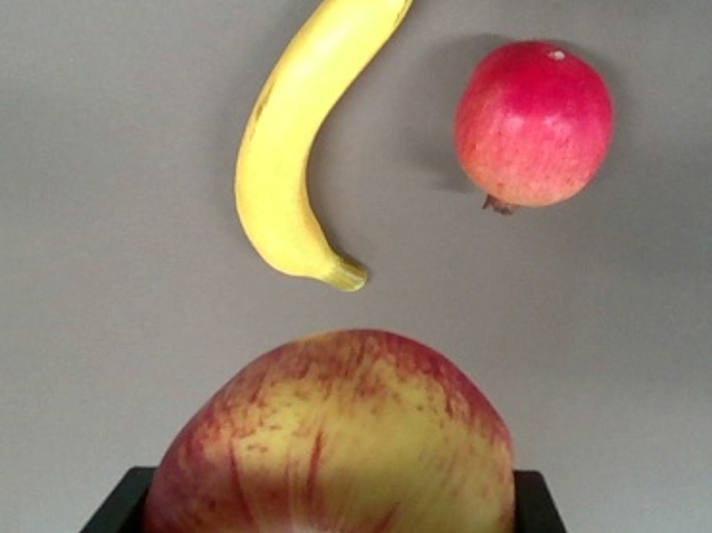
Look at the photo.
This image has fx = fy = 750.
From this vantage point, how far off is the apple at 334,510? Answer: 11.9cm.
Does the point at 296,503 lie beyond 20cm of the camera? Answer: No.
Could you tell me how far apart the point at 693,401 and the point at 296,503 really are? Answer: 43.5cm.
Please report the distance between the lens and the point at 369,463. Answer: 12.0cm.
